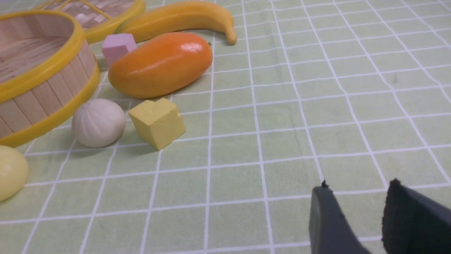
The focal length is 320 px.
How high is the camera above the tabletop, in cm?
approx. 21.9 centimeters
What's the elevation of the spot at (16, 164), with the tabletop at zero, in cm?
approx. 2.4 centimeters
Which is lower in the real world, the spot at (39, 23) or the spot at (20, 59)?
the spot at (20, 59)
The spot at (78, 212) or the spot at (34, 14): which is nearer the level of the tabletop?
the spot at (78, 212)
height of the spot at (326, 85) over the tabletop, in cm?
approx. 0.0 centimeters
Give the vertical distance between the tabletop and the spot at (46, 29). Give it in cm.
approx. 3.9 centimeters
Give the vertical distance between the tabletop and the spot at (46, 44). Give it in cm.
approx. 2.6 centimeters
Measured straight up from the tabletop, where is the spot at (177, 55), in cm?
approx. 4.4 centimeters
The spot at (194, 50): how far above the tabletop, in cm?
approx. 4.2 centimeters
